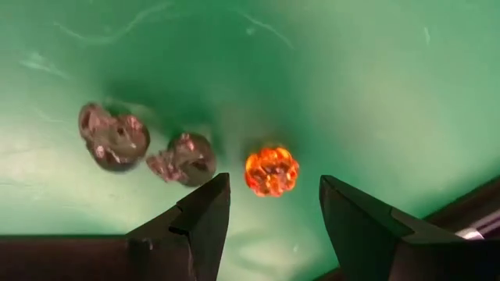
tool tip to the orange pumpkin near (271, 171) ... 0.4 inches.
